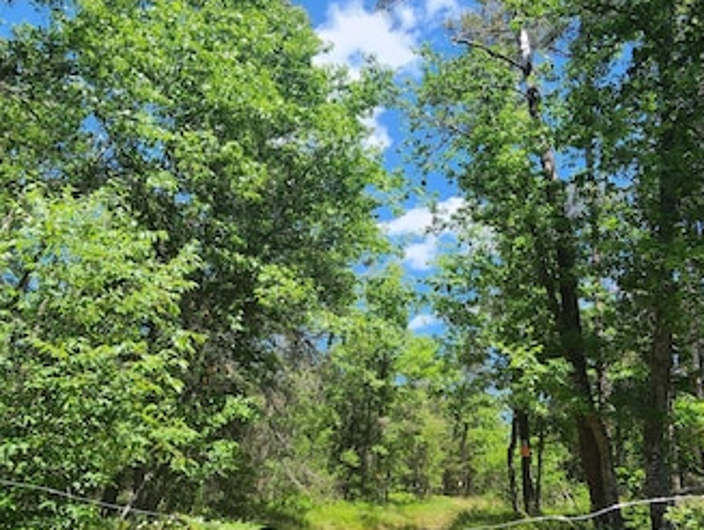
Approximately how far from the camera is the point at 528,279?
1068 cm

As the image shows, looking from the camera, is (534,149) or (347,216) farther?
(347,216)

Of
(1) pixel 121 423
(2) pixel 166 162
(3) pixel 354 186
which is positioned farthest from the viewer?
(3) pixel 354 186

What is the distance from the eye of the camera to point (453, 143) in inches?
445

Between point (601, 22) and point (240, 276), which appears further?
point (240, 276)

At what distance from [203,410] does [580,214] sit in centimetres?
799

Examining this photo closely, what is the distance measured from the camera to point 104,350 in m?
6.00

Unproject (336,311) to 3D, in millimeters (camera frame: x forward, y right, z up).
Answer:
(13582, -331, -1147)

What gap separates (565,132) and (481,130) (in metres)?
1.82

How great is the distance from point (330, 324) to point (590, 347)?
17.0 feet

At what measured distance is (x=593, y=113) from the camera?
27.9 ft

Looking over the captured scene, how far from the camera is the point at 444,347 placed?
12.2 m

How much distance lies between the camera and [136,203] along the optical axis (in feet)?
37.2

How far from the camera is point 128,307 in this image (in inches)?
257

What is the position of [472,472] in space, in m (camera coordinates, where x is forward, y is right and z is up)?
(38.06, 8.39, -14.42)

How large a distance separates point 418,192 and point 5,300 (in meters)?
9.61

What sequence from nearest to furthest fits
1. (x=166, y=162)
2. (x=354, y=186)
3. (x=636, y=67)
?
(x=636, y=67), (x=166, y=162), (x=354, y=186)

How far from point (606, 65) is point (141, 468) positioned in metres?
11.2

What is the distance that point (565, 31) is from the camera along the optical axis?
10.4 m

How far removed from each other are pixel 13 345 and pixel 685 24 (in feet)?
32.0

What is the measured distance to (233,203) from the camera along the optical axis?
1205 cm

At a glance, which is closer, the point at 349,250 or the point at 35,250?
the point at 35,250

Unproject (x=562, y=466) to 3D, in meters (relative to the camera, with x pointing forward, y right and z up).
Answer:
(24.08, 9.31, -8.89)
